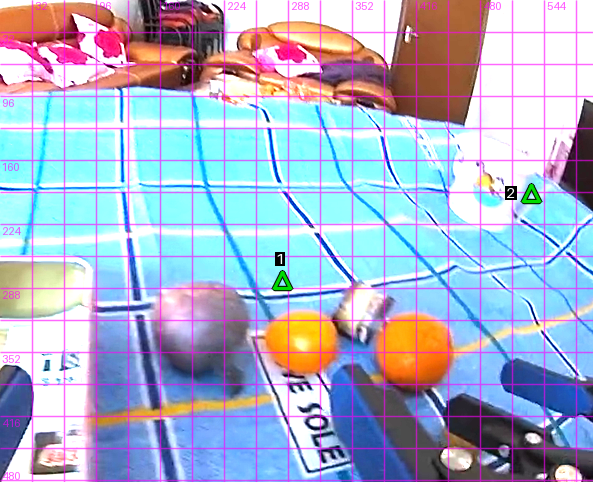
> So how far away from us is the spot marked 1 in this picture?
30.4 cm
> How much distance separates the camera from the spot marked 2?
51.4 cm
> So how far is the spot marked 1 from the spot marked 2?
39.6 cm
